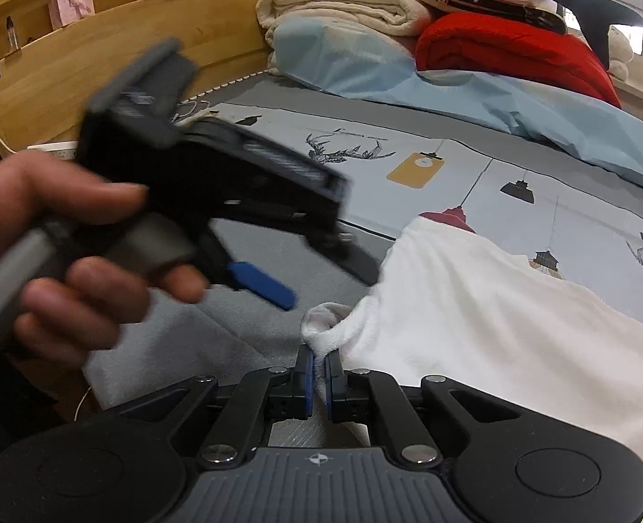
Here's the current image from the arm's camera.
Operator: What distance is the surface at [347, 263] from the camera at?
Options: 430 millimetres | 287 millimetres | 191 millimetres | 128 millimetres
Robot: 191 millimetres
Operator: am i right that the surface at [605, 237] is further from camera than the surface at [254, 158]
Options: No | Yes
Robot: Yes
Operator: Is the surface at [322, 116] or is the surface at [260, 153] the farther one from the camera?
Options: the surface at [260, 153] | the surface at [322, 116]
Robot: the surface at [322, 116]
Operator: What's the camera depth reading for the surface at [281, 57]?
Options: 914 millimetres | 641 millimetres | 1305 millimetres | 449 millimetres
Robot: 914 millimetres
Operator: Estimate how far from the lens the surface at [291, 41] is.
Options: 279 millimetres | 486 millimetres | 849 millimetres | 160 millimetres
Robot: 849 millimetres
